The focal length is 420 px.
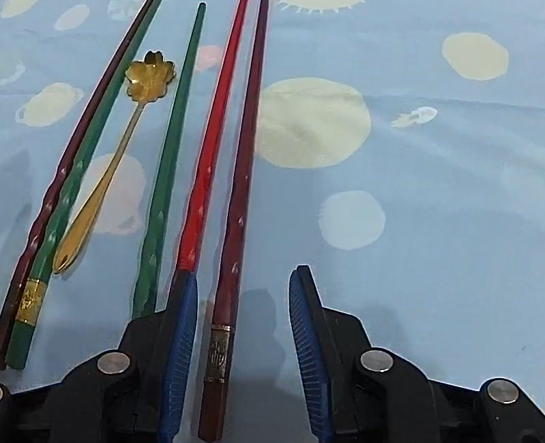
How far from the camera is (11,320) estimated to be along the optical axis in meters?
0.154

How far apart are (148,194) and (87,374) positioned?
4.40 inches

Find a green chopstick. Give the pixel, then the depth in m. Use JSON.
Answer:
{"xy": [86, 149], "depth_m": 0.189}

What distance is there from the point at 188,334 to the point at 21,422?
50 millimetres

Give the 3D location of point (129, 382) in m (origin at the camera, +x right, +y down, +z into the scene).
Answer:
(-0.027, 0.032, 0.075)

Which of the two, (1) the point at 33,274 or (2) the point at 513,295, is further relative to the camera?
(1) the point at 33,274

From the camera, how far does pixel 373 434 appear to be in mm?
70

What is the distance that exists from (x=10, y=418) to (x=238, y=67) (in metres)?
0.183

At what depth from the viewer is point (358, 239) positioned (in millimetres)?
154

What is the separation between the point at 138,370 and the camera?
0.080m

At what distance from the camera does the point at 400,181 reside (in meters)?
0.161

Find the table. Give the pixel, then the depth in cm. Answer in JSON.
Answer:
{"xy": [479, 143], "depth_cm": 16.2}

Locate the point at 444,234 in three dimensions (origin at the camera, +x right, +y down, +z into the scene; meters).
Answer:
(0.064, 0.006, 0.149)

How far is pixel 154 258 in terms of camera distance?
15.8 centimetres

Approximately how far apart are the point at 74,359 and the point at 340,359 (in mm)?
112

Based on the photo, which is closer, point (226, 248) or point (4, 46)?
point (226, 248)

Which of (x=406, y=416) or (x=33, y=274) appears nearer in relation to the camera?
(x=406, y=416)

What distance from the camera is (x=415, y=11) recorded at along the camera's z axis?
0.201 meters

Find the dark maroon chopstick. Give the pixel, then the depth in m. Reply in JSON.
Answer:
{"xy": [240, 184], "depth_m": 0.168}

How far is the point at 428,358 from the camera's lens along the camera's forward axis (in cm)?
13.1
